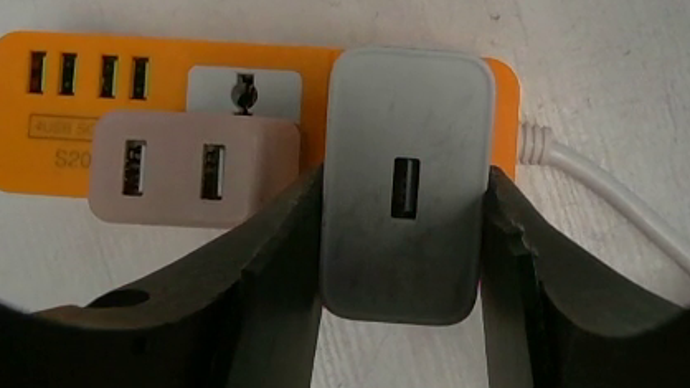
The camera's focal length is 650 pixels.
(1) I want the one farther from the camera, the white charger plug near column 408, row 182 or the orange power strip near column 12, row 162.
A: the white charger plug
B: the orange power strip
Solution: B: the orange power strip
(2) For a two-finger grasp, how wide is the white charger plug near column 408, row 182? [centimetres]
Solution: 3.0 centimeters
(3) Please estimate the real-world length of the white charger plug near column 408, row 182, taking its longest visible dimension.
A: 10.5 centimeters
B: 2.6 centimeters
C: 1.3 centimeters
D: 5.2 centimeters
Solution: D: 5.2 centimeters
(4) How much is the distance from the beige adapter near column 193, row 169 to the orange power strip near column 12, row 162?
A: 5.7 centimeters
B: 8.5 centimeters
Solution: B: 8.5 centimeters
